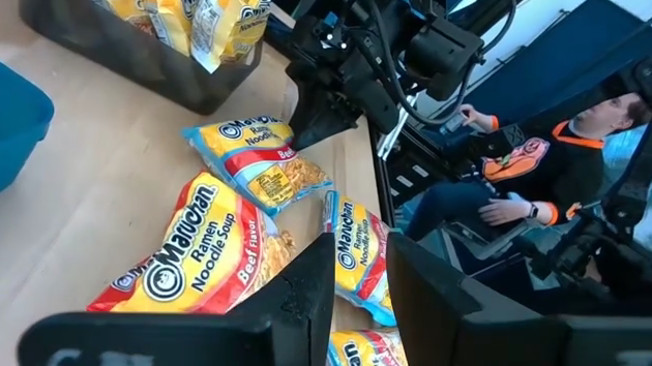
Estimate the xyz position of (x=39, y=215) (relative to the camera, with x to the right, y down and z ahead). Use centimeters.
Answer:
(-18.5, 2.1, 21.5)

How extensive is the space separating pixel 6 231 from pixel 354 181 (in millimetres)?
389

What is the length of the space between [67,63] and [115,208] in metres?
0.15

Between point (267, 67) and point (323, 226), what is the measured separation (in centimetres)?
28.9

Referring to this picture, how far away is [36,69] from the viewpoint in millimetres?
270

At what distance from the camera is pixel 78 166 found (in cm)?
24.8

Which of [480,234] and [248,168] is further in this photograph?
[480,234]

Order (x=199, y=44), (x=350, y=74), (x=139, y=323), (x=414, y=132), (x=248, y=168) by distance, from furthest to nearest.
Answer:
(x=414, y=132)
(x=350, y=74)
(x=199, y=44)
(x=248, y=168)
(x=139, y=323)

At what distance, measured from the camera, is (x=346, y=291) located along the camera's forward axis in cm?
32.2

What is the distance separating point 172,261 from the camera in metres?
0.20

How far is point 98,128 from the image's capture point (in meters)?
0.28

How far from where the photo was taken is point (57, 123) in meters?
0.26

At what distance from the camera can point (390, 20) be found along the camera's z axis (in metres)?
0.36

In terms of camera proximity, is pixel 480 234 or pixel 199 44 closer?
pixel 199 44

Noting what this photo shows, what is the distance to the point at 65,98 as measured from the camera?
272 millimetres

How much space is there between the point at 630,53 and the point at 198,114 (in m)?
2.70

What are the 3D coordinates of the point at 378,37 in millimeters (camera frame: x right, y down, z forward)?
(53, -148, 342)

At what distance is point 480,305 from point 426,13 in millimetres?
360

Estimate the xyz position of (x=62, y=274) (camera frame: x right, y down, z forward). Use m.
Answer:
(-0.163, 0.057, 0.205)

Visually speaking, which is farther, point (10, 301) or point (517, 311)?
point (10, 301)

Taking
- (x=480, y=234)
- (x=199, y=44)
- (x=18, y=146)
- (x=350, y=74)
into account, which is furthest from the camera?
(x=480, y=234)

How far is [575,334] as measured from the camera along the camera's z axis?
3.5 centimetres

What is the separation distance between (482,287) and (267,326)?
5.1 centimetres
